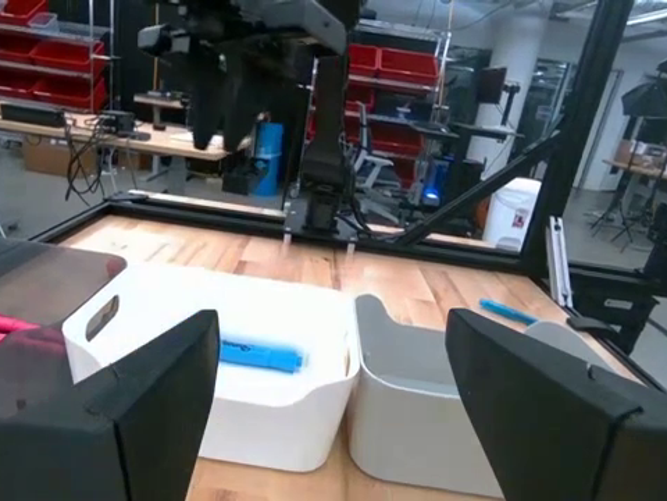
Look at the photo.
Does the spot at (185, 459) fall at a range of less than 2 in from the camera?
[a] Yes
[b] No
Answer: [b] No
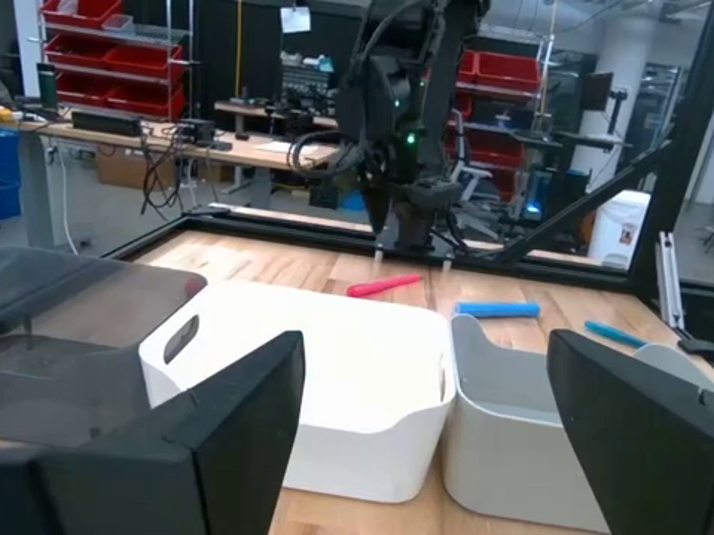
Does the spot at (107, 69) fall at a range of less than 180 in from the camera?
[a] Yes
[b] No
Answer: [a] Yes
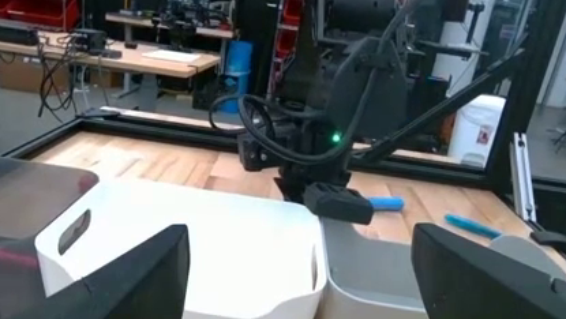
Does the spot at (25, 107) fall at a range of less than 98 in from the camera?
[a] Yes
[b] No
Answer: [b] No
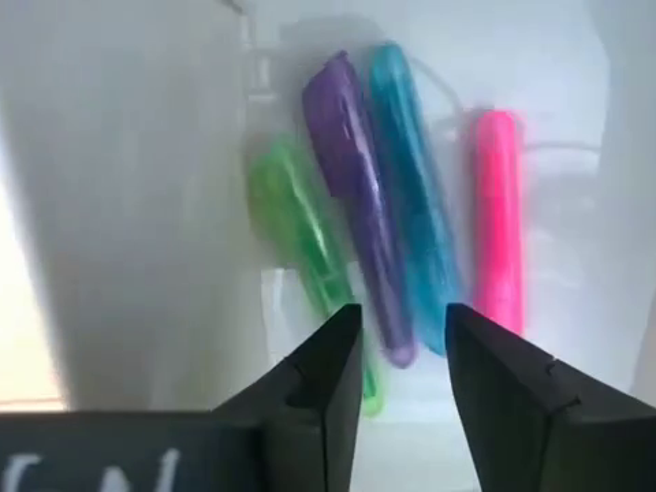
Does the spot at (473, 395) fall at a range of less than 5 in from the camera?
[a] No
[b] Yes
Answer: [b] Yes
